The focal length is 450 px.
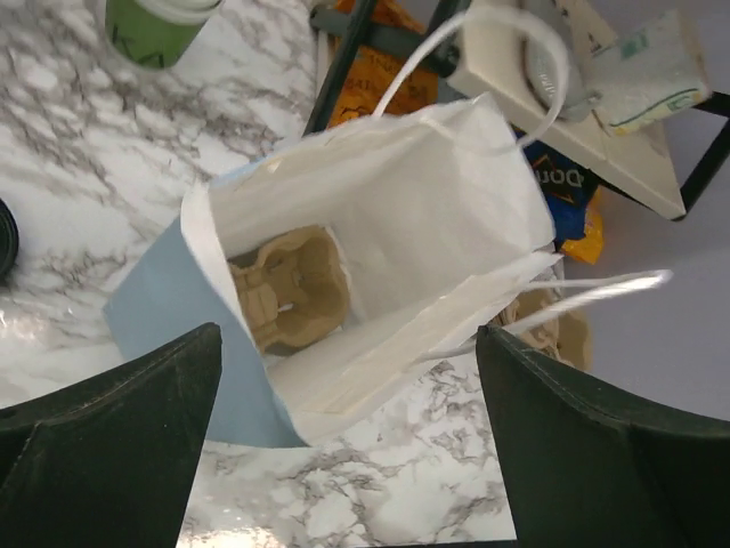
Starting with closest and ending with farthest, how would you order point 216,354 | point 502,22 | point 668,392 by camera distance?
1. point 216,354
2. point 502,22
3. point 668,392

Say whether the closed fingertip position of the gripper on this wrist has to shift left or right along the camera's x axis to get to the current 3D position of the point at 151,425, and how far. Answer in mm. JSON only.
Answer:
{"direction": "left", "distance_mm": 43}

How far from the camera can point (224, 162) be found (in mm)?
459

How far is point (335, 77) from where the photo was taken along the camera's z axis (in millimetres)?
464

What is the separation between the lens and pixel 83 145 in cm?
38.0

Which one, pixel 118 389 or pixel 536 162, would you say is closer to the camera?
pixel 118 389

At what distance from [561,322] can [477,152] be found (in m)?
0.429

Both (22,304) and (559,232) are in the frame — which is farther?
(559,232)

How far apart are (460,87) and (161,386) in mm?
341

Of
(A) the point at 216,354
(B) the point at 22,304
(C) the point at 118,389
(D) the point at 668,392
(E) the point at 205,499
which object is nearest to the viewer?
(C) the point at 118,389

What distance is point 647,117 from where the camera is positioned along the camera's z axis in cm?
47.2

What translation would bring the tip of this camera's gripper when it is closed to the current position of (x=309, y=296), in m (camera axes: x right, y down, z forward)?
(-0.051, -0.002, 0.294)

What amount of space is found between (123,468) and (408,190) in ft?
0.995

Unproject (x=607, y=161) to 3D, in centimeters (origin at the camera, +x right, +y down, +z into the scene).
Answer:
(26.0, -12.8, 48.2)

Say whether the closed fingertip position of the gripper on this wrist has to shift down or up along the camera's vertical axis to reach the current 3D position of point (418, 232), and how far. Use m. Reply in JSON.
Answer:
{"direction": "up", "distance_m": 0.058}

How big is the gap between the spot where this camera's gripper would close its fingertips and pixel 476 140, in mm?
219

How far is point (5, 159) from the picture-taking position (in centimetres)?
34.3

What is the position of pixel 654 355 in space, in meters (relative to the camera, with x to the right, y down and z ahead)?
(0.466, 0.124, 0.721)

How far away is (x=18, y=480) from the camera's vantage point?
0.207ft

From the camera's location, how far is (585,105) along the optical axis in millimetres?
418

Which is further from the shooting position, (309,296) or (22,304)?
(309,296)

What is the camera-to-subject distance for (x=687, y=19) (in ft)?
1.451

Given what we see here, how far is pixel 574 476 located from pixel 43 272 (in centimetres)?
39.2

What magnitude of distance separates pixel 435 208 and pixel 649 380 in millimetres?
584

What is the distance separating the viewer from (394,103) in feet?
1.809

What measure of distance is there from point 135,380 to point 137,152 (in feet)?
1.231

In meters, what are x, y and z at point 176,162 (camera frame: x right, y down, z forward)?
(-0.184, -0.112, 0.427)
